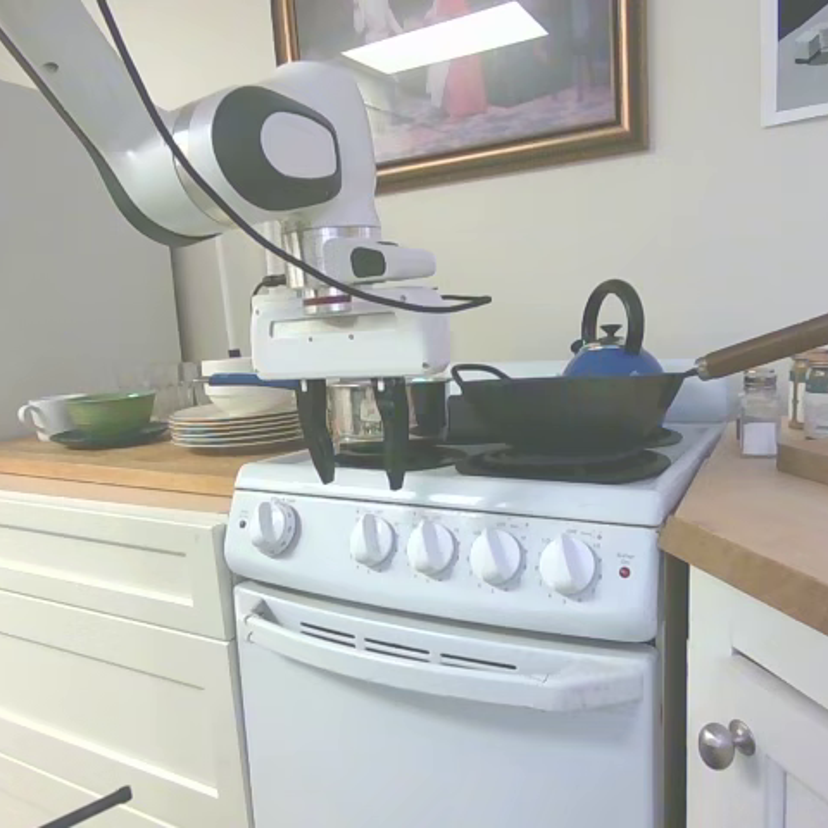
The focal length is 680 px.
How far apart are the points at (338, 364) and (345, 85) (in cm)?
22.7
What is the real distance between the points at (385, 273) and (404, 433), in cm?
14.3
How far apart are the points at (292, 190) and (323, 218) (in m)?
0.059
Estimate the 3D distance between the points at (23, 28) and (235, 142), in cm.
15.4
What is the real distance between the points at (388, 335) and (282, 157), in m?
0.157
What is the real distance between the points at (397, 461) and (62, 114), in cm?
36.6
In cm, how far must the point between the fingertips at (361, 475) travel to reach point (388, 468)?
4.3
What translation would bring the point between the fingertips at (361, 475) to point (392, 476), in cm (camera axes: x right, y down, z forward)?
3.1, -0.1, -3.1
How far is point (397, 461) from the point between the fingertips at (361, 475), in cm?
4.7
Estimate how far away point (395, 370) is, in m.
0.565
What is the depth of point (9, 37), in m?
0.458
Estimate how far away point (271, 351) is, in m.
0.629
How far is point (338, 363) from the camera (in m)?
0.592
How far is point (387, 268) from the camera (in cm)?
53.4
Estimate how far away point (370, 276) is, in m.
0.543
